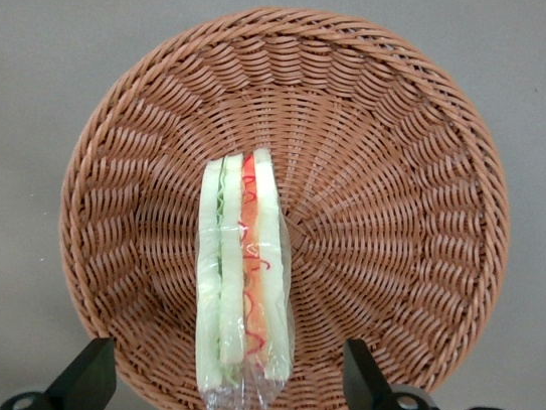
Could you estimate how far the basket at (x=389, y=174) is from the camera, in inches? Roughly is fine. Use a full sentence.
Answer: The distance between the lens and the basket at (x=389, y=174) is 11 in.
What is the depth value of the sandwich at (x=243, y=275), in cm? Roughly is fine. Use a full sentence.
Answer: Along the camera's viewing axis, the sandwich at (x=243, y=275) is 21 cm out.
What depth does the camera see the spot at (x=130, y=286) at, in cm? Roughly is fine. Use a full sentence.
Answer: In this image, the depth of the spot at (x=130, y=286) is roughly 29 cm.
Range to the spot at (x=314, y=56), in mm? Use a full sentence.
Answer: The camera sees the spot at (x=314, y=56) at a depth of 251 mm.
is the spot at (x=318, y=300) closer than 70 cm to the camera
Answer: yes
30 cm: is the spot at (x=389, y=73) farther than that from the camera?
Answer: no
